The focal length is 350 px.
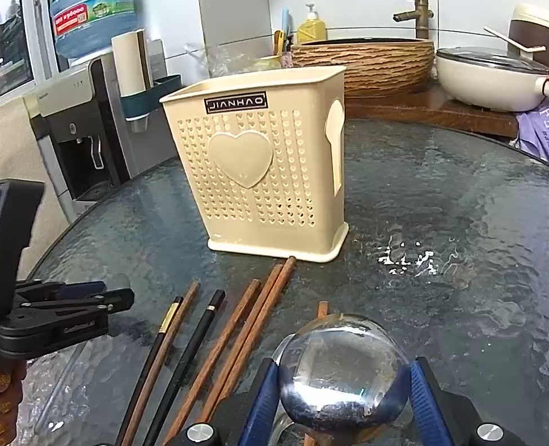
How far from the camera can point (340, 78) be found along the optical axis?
0.247 metres

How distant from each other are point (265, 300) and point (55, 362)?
0.208 metres

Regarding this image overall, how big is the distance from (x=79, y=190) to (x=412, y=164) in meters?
1.039

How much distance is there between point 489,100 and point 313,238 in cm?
61.3

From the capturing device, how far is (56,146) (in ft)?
3.120

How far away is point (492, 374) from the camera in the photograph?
6.81 inches

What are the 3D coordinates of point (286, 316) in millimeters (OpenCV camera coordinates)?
(8, 69, 254)

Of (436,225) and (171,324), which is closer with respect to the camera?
(171,324)

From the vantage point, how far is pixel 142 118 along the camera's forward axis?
85.3 cm

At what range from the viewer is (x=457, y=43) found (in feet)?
3.034

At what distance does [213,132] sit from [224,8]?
0.897 meters

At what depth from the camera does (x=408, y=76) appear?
0.759 m

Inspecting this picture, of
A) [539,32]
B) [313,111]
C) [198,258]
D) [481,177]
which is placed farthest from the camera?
[539,32]

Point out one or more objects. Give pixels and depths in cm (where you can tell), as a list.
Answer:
- white pan [490, 73]: 58.1 cm
- water dispenser [77, 137]
- woven basin [365, 60]: 72.3 cm

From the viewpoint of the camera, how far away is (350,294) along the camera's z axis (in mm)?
261

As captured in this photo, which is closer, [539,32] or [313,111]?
[313,111]

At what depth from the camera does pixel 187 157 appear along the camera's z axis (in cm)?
29.5

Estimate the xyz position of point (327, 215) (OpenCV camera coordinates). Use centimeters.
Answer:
(4.3, -0.7, 28.1)
